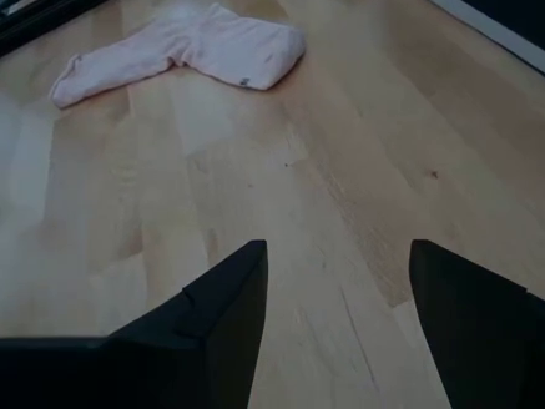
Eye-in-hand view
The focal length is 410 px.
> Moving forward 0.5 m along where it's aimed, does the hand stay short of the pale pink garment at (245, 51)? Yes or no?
No.
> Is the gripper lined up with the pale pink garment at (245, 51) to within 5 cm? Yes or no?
No.
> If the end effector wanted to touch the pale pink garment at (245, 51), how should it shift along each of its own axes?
0.059 m to the left; 0.041 m up; 0.284 m forward.
